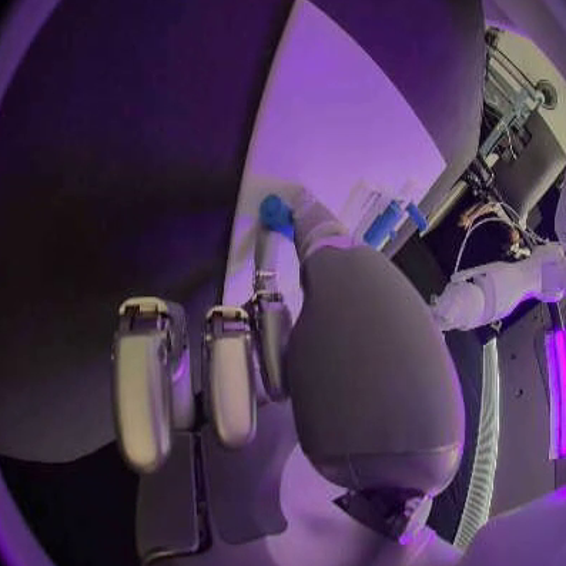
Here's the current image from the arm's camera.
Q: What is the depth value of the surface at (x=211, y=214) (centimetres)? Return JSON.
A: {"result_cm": 9.6}
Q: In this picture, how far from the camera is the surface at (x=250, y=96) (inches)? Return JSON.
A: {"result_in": 2.5}
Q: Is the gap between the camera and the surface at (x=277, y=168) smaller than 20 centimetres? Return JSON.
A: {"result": true}
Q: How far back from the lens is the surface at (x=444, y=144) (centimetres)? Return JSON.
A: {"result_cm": 17.8}
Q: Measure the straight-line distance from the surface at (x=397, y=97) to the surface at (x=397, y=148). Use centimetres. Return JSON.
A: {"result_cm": 4.9}
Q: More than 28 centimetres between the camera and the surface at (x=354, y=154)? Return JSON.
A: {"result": false}
